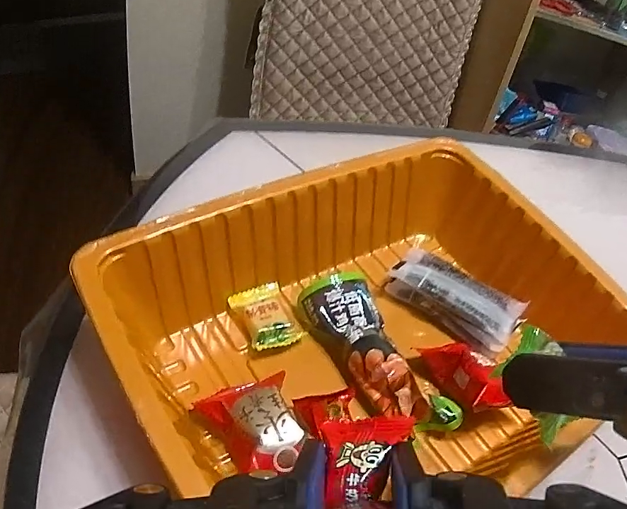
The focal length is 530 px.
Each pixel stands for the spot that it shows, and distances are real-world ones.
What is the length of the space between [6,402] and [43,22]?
2.58m

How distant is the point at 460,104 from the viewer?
109.5 centimetres

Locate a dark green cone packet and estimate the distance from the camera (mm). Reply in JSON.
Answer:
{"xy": [356, 328], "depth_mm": 296}

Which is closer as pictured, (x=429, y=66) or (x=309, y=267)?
(x=309, y=267)

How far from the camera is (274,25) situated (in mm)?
958

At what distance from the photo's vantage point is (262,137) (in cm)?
46.7

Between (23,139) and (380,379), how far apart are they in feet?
5.99

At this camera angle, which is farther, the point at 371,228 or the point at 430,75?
the point at 430,75

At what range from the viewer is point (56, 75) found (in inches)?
78.79

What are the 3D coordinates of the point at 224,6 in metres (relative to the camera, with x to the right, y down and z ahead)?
(-0.221, -0.602, 1.164)

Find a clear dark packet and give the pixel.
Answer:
[454,297]

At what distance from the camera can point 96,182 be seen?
1.51 m

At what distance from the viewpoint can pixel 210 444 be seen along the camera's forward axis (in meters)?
0.26

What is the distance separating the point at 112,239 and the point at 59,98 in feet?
6.36

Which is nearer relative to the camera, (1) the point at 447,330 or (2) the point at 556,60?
(1) the point at 447,330

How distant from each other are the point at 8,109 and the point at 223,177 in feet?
6.19

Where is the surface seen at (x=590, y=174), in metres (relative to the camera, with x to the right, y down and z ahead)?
(0.300, -0.096, 0.521)

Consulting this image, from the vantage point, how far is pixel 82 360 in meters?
0.29

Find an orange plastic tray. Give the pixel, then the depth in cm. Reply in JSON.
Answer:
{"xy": [261, 216], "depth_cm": 30.3}

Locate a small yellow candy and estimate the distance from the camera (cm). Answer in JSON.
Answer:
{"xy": [265, 319], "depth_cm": 30.5}

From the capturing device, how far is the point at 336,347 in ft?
1.01

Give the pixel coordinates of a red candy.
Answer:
[359, 477]
